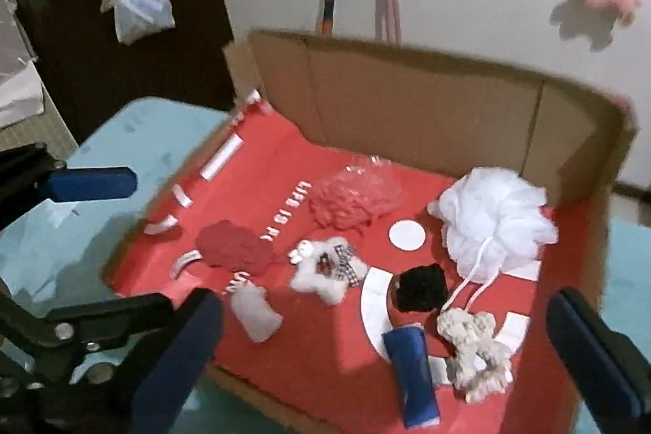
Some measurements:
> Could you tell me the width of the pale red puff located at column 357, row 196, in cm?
5.3 centimeters
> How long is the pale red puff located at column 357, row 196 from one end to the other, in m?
It measures roughly 0.080 meters.
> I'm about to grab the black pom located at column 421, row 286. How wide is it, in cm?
It measures about 3.9 centimeters.
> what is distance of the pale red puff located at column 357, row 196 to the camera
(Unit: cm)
Depth: 31.4 centimeters.
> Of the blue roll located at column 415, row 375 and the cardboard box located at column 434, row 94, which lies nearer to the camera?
The closer one is the blue roll.
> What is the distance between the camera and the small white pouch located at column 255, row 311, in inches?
I'd estimate 10.8 inches.
